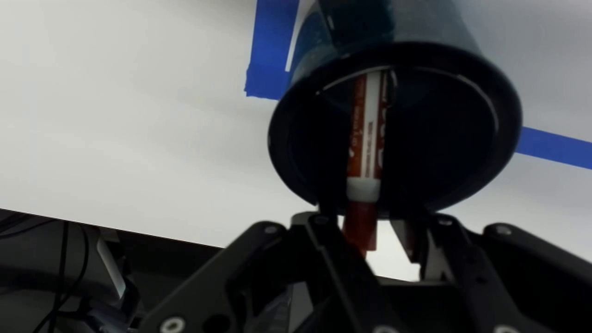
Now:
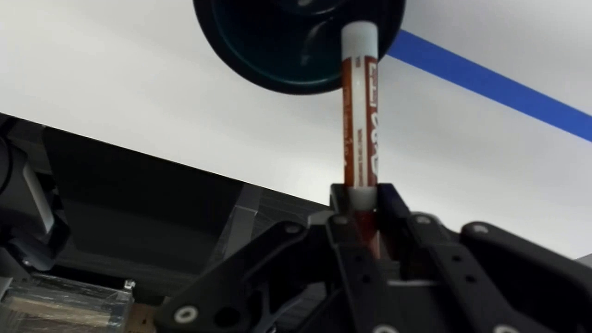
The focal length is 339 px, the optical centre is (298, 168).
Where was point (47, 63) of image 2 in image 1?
[117, 180]
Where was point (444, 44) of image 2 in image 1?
[533, 124]
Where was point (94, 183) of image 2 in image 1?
[160, 255]
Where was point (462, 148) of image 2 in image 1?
[562, 220]
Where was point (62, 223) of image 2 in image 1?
[132, 285]
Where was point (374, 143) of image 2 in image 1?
moved
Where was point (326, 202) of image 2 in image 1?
[401, 278]
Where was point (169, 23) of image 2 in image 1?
[229, 137]
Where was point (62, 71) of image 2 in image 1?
[130, 186]
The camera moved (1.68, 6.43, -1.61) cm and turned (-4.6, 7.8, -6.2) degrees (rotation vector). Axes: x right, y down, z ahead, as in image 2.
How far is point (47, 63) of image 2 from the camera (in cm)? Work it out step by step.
Match in image 1: (117, 180)
Lens distortion: small
Without the rotation = (117, 180) rotated by (4.6, -7.8, 6.2) degrees = (53, 129)
Shift in y = 129 - 63 = 66 px
Pixels from centre = 129 - 168 = -39 px
Depth = (focal length × move down - pixels from centre × move ahead) / shift = (339 × 6.43 - (-39) × (-1.61)) / 66 = (2179.77 - 62.79) / 66 = 2116.98 / 66 = 32.1 cm
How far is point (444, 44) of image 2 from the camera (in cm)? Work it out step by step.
Match in image 1: (533, 124)
Lens distortion: small
Without the rotation = (533, 124) rotated by (4.6, -7.8, 6.2) degrees = (477, 122)
Shift in y = 122 - 44 = 78 px
Pixels from centre = 122 - 168 = -46 px
Depth = (focal length × move down - pixels from centre × move ahead) / shift = (339 × 6.43 - (-46) × (-1.61)) / 78 = (2179.77 - 74.06) / 78 = 2105.71 / 78 = 27.0 cm
